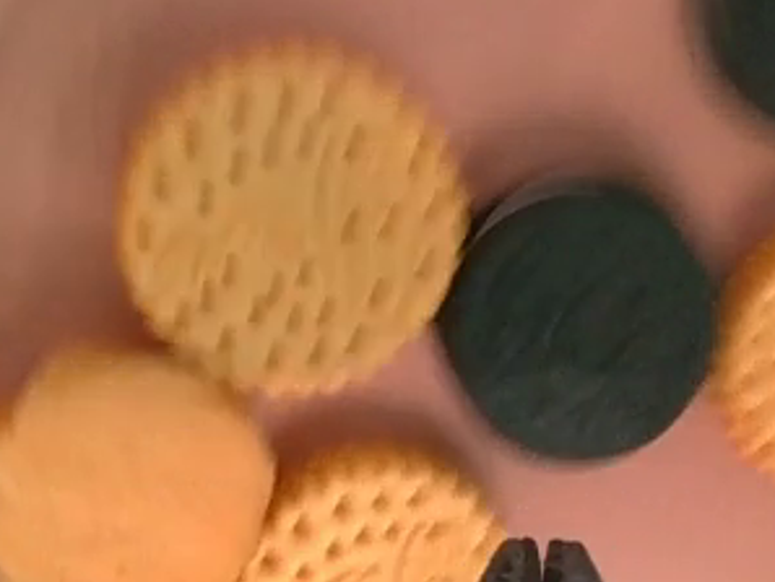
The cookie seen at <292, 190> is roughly 4.8 cm across.
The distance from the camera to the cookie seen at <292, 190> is 16.0 cm.
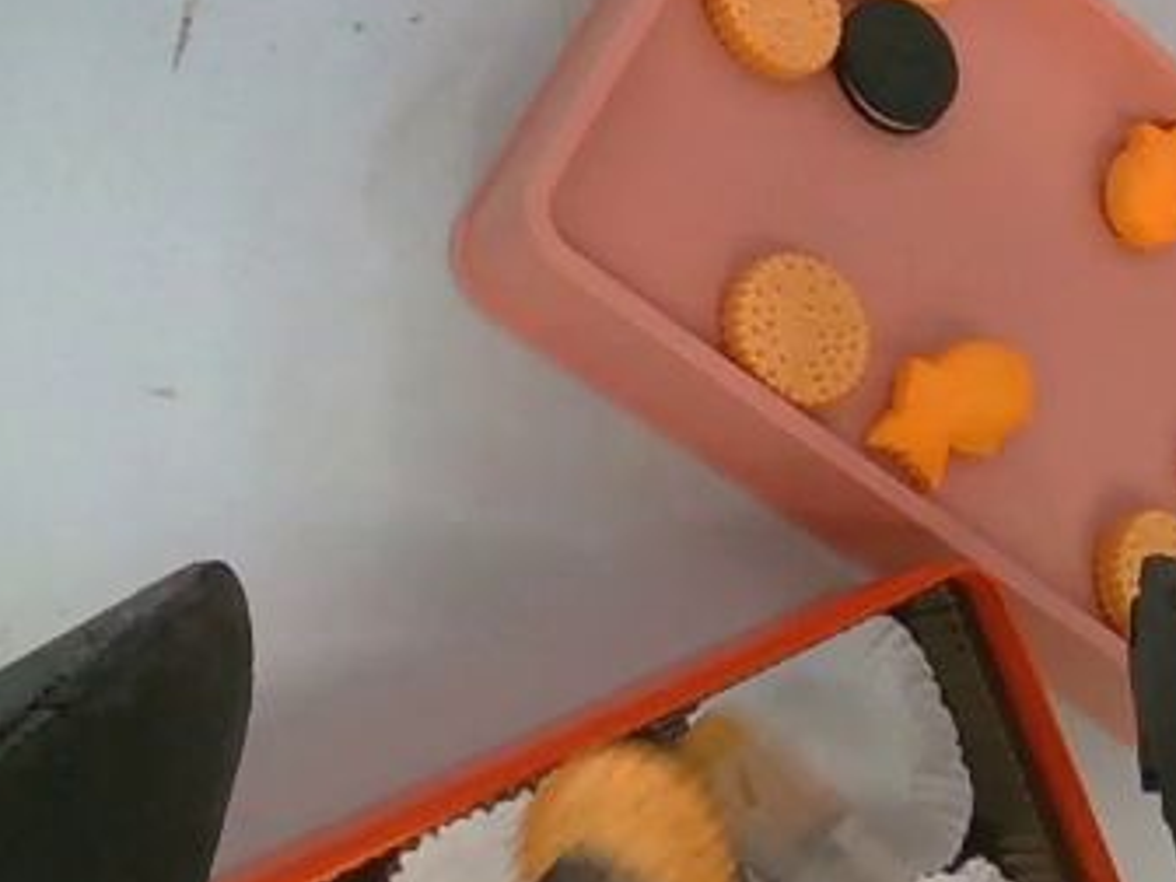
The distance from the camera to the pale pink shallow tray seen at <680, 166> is 45.6 cm.
